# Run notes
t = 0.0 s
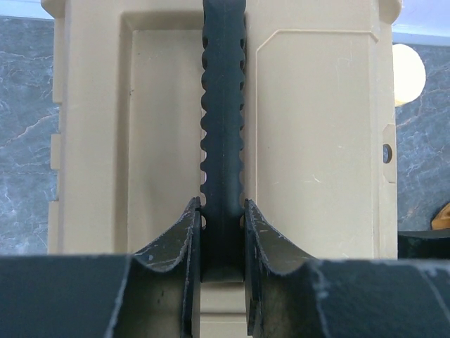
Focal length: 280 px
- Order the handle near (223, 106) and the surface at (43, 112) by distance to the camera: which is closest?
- the handle near (223, 106)
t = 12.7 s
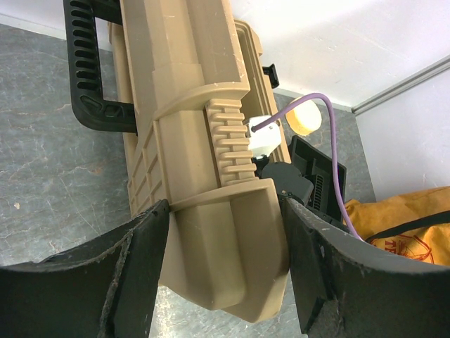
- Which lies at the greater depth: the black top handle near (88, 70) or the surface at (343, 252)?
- the black top handle near (88, 70)
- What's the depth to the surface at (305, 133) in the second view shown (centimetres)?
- 80.1 centimeters
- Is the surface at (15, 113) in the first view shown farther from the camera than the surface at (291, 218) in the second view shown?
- yes
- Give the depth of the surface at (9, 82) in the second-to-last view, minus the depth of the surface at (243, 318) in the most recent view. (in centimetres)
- 19.8 centimeters
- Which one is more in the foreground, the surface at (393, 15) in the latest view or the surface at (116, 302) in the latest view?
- the surface at (116, 302) in the latest view
